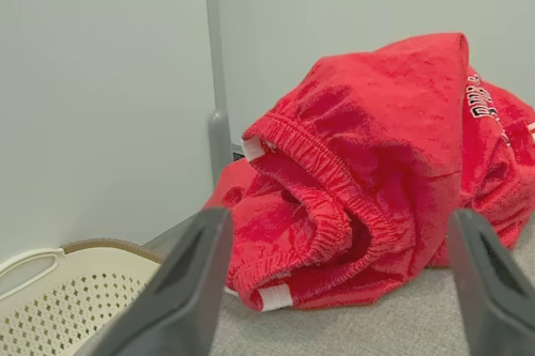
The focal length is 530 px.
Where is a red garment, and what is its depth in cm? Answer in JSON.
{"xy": [393, 143], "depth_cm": 26.2}
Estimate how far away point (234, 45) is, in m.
1.032
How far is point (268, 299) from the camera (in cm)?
28.2
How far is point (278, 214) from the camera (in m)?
0.294
